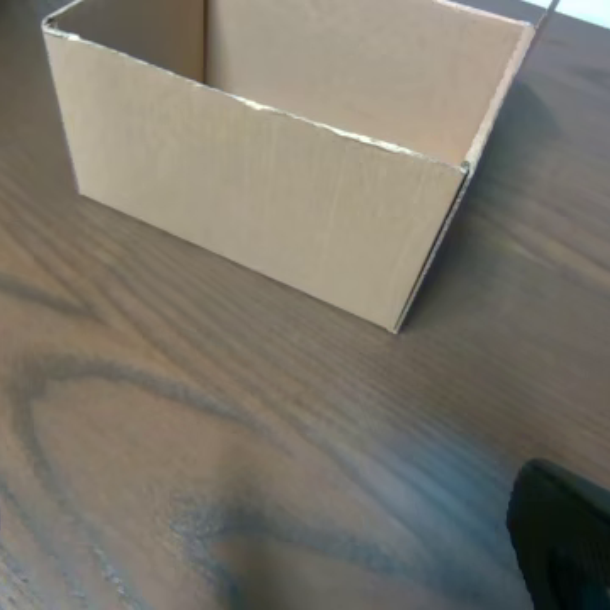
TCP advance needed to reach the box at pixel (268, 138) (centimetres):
16.4
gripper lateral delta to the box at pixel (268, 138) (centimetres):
right 0.8
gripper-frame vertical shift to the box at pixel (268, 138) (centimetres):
up 3.9
